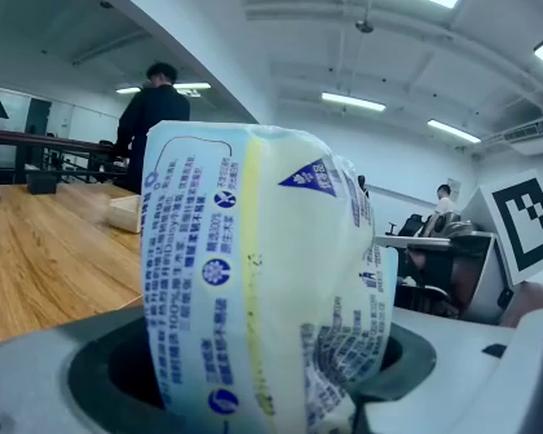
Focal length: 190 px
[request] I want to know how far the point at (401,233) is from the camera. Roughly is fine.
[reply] 428 cm.
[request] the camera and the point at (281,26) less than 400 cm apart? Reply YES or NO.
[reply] YES.
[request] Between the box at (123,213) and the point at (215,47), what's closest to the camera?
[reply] The box at (123,213).
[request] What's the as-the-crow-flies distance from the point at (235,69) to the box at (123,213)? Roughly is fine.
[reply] 288 cm.
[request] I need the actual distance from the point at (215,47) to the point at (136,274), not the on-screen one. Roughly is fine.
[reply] 265 cm.
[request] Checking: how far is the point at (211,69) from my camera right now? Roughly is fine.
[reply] 190 cm.
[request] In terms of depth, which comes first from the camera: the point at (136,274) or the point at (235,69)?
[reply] The point at (136,274).
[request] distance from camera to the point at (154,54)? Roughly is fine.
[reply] 313 cm.
